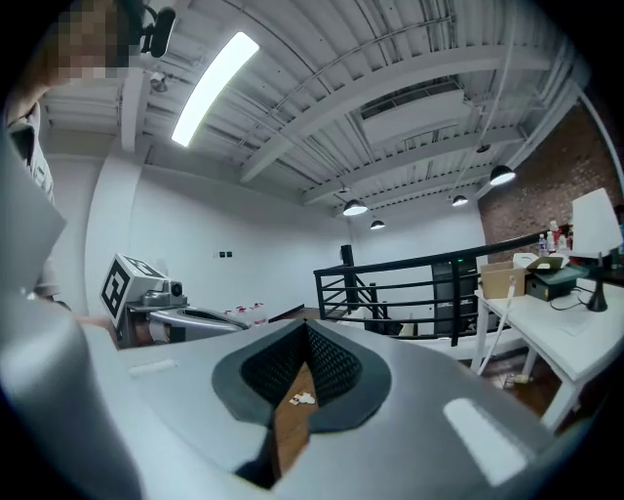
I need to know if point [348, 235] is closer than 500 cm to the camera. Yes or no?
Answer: No
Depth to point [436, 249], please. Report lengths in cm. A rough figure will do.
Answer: Approximately 489 cm
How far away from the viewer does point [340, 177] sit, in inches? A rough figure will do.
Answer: Approximately 134 in
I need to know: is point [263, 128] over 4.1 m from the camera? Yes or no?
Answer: No
